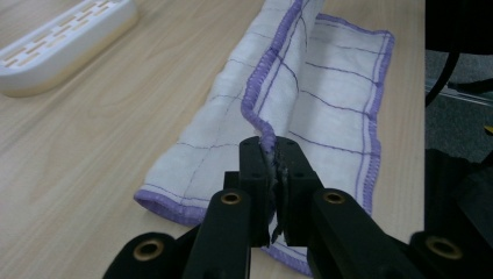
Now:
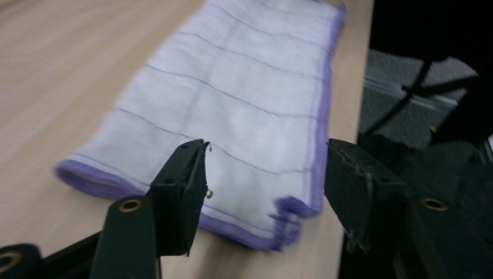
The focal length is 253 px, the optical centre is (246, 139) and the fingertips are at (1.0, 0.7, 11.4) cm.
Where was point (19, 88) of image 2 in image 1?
[114, 135]
